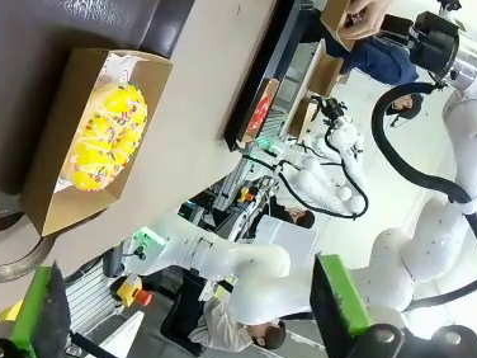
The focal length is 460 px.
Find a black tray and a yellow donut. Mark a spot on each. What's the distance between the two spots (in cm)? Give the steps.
Black tray: at (0, 3), depth: about 23.6 cm
Yellow donut: at (108, 140), depth: about 36.3 cm
Difference in the image plane: about 9.0 cm
Depth difference = 36.3 - 23.6 = 12.7 cm
Total distance = sqrt(difference in the image plane^2 + depth difference^2) = sqrt(9.0^2 + 12.7^2) = 15.6 cm
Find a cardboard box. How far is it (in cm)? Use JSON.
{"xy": [71, 102], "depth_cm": 30.5}
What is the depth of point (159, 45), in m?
0.421
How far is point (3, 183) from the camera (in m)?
0.310
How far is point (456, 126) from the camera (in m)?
0.689
